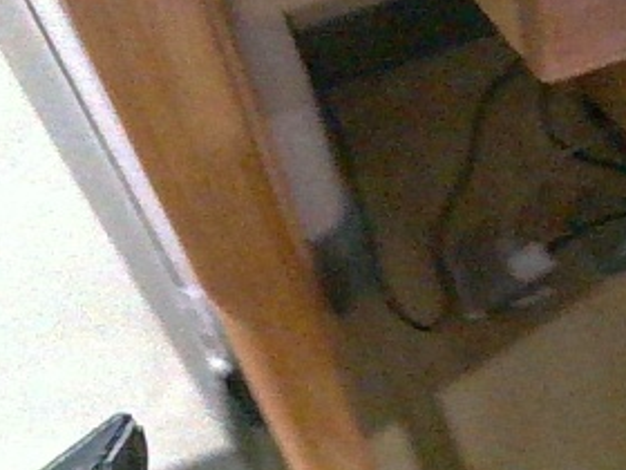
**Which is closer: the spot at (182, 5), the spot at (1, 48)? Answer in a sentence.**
Between the spot at (182, 5) and the spot at (1, 48), the one closer to the camera is the spot at (182, 5).

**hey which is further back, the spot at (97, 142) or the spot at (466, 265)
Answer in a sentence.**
Looking at the spot at (97, 142) and the spot at (466, 265), the one further back is the spot at (466, 265).

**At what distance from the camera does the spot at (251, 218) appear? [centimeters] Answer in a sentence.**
The distance between the camera and the spot at (251, 218) comes out to 32.0 centimeters.

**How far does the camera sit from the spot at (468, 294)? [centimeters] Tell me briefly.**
The spot at (468, 294) is at a depth of 107.7 centimeters.

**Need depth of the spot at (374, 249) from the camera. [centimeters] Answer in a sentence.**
Relative to the camera, the spot at (374, 249) sits at a depth of 115.4 centimeters.

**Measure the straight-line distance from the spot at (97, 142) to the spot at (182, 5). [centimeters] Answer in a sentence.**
The segment joining the spot at (97, 142) and the spot at (182, 5) has a length of 43.5 centimeters.

